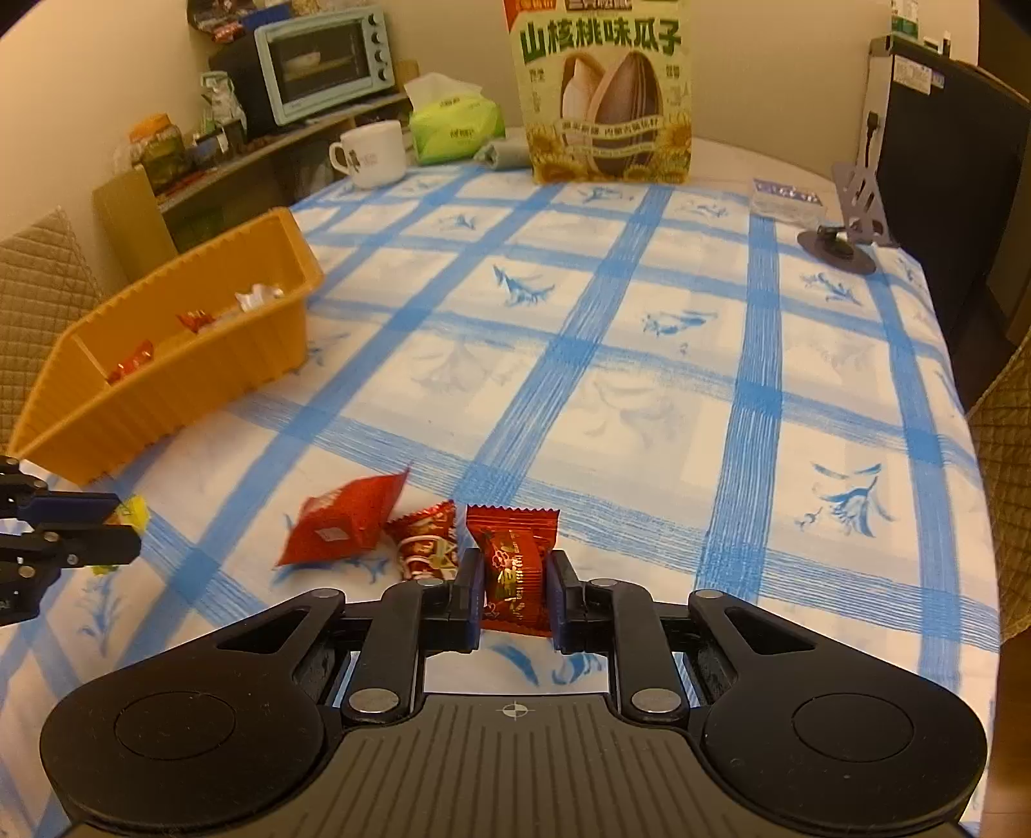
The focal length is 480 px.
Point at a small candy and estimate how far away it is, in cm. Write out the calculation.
Pixel: (424, 536)
Endpoints: (399, 558), (455, 537)
Size in the image = √((455 - 399)² + (558 - 537)²) = 60 px
True size ≈ 2.5 cm
Depth = focal length · true size / size in the image = 480 · 2.5 / 60 = 20.0 cm
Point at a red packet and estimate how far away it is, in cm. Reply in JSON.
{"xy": [338, 525], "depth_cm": 18.6}
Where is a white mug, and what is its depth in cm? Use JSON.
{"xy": [374, 149], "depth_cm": 51.7}
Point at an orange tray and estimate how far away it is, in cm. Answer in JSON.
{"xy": [134, 409], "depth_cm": 23.7}
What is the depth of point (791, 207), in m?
0.396
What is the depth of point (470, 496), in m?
0.223
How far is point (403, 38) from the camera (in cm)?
101.0
